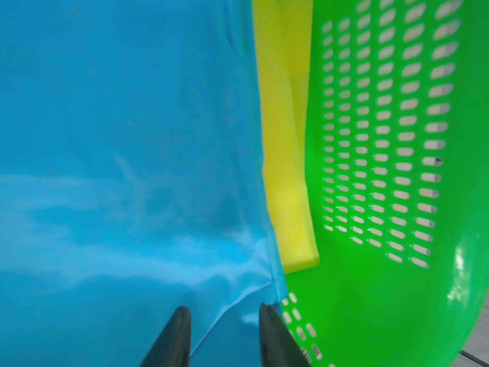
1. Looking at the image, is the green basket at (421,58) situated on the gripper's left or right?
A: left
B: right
B
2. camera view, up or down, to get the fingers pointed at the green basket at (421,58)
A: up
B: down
A
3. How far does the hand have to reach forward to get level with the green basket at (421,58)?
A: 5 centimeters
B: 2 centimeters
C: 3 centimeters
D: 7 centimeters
A
